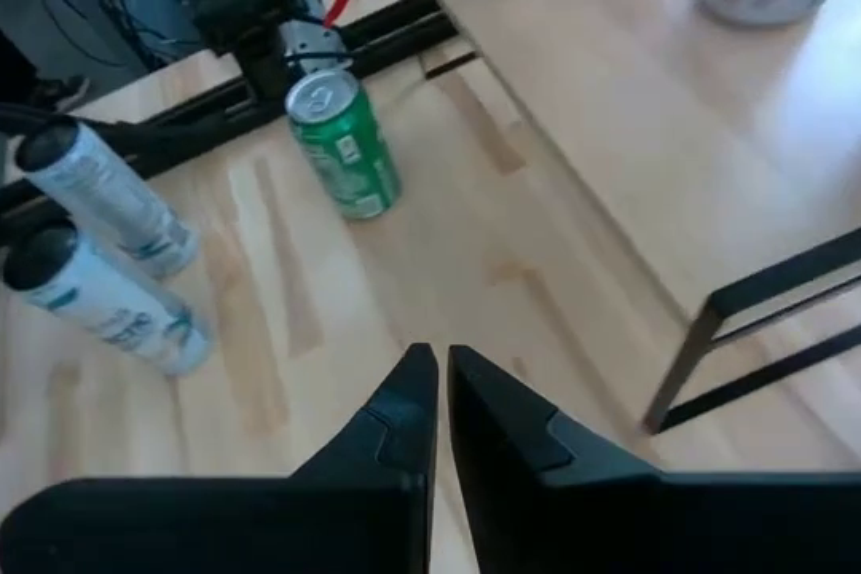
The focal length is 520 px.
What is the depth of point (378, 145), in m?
0.411
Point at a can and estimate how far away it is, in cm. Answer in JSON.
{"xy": [335, 128], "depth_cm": 37.3}
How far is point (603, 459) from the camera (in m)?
0.061
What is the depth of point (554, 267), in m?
0.405
